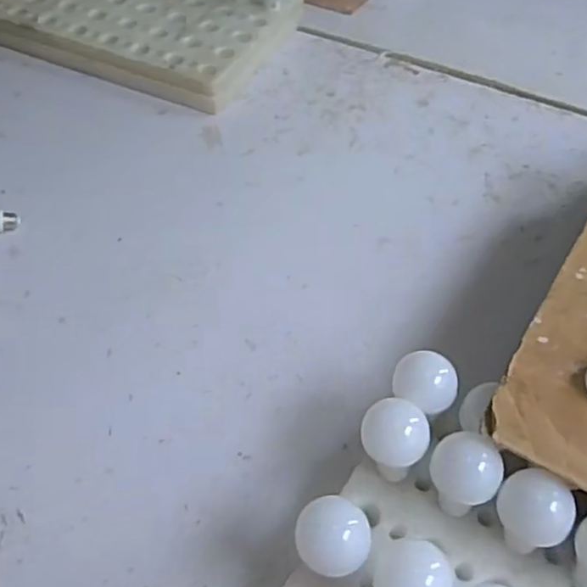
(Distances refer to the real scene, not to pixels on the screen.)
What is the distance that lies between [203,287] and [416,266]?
31.0 cm

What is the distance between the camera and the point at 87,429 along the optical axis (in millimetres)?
797

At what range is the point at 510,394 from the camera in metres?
0.630

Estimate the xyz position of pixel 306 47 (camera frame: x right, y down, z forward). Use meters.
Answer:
(0.026, -0.497, 1.328)

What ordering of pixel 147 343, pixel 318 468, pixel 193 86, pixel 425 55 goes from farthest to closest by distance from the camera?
pixel 425 55 → pixel 193 86 → pixel 147 343 → pixel 318 468

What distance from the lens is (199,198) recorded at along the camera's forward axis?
41.88 inches

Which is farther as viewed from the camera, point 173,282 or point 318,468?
point 173,282

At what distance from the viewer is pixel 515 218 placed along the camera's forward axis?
1.031 metres

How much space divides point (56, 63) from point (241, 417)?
0.866m

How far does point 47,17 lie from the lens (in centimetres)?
126.2

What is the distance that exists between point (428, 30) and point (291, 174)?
0.533 m

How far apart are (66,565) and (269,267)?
0.475 meters

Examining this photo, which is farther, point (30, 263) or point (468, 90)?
point (468, 90)

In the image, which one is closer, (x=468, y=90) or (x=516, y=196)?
(x=516, y=196)

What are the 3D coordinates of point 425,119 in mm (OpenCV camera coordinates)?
(235, -311, 1176)

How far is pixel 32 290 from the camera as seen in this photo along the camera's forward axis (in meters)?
0.916

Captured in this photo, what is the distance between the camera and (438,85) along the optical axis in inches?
49.03

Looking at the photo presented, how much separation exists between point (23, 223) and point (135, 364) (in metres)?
0.318

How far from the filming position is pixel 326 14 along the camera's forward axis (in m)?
1.395

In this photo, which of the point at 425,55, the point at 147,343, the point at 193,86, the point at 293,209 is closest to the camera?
the point at 147,343

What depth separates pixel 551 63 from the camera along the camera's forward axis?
132.9 centimetres

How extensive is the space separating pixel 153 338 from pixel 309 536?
1.309 feet

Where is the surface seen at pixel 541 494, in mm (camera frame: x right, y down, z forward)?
(222, 180, 592)
